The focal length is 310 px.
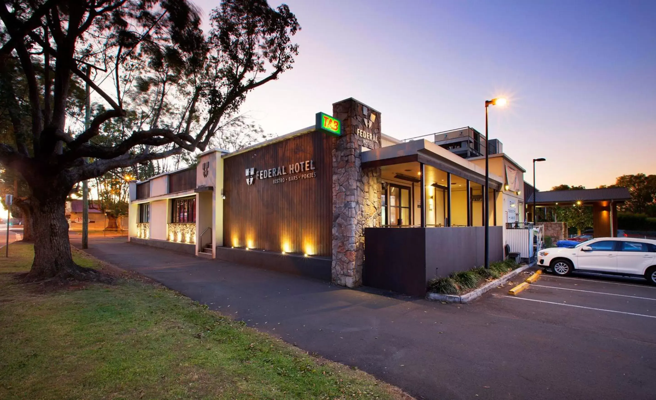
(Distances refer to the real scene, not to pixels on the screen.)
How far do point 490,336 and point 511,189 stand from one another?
41.2ft

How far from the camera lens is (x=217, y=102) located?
9406 millimetres

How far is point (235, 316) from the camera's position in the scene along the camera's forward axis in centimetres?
633

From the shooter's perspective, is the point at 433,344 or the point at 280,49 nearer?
the point at 433,344

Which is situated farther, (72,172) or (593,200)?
(593,200)

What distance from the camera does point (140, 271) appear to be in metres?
11.5

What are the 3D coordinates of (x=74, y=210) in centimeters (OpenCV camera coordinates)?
(-5098, 213, 6241)

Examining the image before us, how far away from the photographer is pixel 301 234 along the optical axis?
36.4 ft

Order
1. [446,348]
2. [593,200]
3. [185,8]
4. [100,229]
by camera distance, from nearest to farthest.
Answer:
1. [446,348]
2. [185,8]
3. [593,200]
4. [100,229]

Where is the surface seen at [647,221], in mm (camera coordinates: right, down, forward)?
(39267, 2608, 38094)

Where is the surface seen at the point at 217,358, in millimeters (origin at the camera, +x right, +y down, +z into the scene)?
(-1478, 2109, 4141)

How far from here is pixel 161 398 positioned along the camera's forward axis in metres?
3.15

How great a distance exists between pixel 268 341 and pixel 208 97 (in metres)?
7.65

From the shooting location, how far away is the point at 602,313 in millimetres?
6762

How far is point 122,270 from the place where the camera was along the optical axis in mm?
11555

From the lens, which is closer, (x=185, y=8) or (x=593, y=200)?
(x=185, y=8)

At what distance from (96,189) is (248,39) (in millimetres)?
52026

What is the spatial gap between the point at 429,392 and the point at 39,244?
10.4 metres

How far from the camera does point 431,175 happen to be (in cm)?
1177

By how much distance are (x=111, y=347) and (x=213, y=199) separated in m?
11.5

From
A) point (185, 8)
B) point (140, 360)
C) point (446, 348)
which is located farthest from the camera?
point (185, 8)

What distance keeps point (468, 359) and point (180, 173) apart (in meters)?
19.7

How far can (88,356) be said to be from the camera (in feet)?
13.3
